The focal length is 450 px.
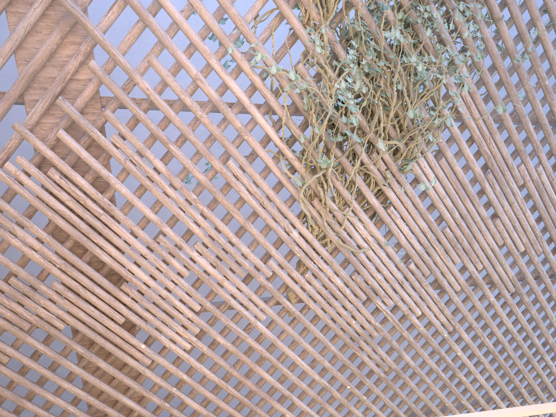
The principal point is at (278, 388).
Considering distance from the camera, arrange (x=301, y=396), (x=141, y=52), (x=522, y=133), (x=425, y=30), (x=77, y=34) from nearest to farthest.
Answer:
(x=77, y=34), (x=425, y=30), (x=301, y=396), (x=141, y=52), (x=522, y=133)

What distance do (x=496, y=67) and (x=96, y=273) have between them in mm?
1924

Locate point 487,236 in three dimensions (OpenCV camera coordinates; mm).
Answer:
(1059, -765, 2254)

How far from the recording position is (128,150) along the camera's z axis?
5.23 ft

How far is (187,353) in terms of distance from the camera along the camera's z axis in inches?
77.5

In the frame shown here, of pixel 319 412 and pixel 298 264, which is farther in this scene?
pixel 319 412

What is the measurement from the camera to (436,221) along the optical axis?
2.20 metres

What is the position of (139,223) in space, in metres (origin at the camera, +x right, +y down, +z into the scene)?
(-0.55, -0.65, 1.76)

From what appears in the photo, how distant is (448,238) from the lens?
2.19 meters

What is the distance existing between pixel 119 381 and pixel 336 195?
1241 millimetres

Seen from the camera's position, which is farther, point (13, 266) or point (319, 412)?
point (319, 412)

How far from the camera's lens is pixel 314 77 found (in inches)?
69.5

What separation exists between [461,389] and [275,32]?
3213mm

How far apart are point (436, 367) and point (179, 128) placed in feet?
5.63

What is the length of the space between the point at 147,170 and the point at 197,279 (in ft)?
1.49

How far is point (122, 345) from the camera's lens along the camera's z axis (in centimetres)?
185

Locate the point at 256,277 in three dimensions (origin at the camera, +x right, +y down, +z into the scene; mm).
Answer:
(-95, -478, 1935)

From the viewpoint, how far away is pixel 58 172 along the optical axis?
5.11ft

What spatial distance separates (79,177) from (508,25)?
1.93m

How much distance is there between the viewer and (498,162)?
212 centimetres

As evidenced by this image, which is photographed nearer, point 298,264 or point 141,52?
point 298,264

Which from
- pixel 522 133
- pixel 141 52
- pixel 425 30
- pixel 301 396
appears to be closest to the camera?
pixel 425 30

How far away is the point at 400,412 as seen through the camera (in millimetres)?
2513
